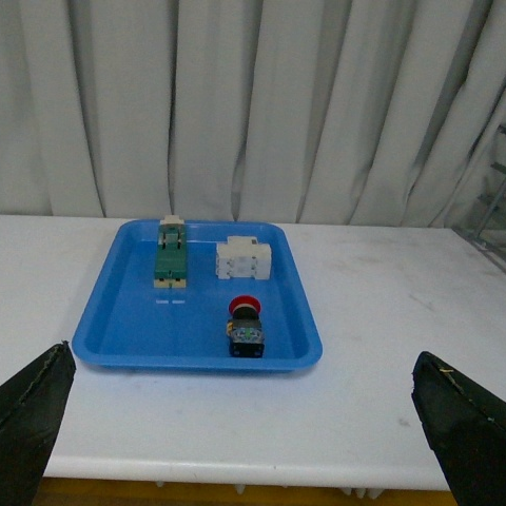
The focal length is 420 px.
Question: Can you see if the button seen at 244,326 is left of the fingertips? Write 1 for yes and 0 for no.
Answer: 0

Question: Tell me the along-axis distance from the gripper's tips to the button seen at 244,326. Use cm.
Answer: 28.8 cm from the fingertips.

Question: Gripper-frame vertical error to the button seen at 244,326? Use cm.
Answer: Go 22.7 cm down.

